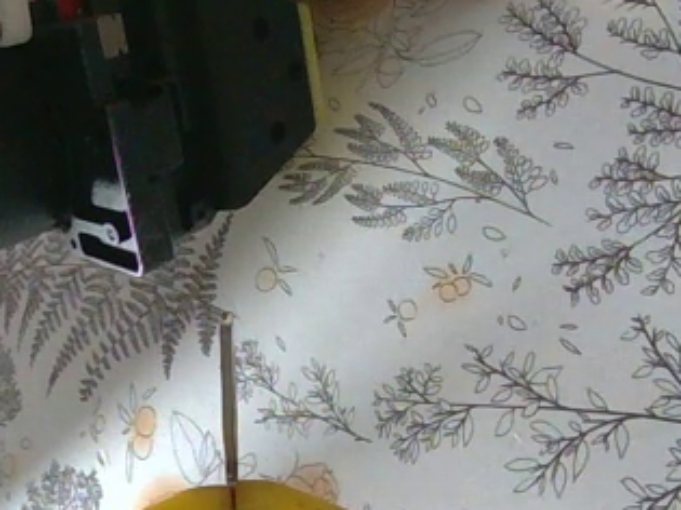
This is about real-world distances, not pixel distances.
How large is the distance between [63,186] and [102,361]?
11.8 centimetres

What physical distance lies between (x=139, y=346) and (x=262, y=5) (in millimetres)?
134

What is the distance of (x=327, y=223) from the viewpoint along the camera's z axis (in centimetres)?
25.4

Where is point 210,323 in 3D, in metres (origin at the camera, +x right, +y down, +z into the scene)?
(-0.043, 0.022, 0.274)

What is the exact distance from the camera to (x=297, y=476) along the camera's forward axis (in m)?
0.24

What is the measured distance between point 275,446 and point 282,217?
69mm

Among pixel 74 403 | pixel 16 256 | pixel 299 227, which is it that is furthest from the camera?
pixel 16 256

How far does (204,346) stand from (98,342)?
56 mm

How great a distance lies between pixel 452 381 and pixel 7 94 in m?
0.13

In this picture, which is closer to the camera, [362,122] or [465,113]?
[465,113]

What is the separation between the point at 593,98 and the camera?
214 mm

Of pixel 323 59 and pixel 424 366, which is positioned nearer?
pixel 424 366

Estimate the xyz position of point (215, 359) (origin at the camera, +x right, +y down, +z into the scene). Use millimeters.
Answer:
(-40, 33, 269)

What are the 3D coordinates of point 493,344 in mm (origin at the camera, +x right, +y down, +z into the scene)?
(37, 22, 215)

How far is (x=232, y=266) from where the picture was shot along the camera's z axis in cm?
27.4

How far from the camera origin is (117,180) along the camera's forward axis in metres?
0.18

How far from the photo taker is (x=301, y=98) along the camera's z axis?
232mm

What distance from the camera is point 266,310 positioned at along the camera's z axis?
0.26 metres

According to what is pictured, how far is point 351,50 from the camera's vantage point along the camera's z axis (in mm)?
263

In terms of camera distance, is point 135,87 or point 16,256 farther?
point 16,256

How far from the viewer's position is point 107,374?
299mm

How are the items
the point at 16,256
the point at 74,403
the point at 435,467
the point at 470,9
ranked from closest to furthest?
the point at 435,467 → the point at 470,9 → the point at 74,403 → the point at 16,256

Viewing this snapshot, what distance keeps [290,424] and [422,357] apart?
1.82 inches
